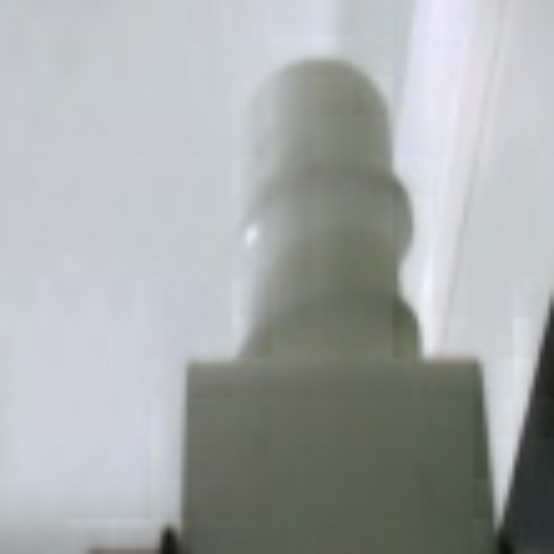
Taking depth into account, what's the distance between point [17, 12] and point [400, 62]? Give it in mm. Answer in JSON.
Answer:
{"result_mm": 77}
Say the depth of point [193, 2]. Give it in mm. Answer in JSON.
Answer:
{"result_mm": 156}
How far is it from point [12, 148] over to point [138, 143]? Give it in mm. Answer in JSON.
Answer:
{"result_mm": 25}
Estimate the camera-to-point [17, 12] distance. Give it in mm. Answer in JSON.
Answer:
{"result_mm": 153}
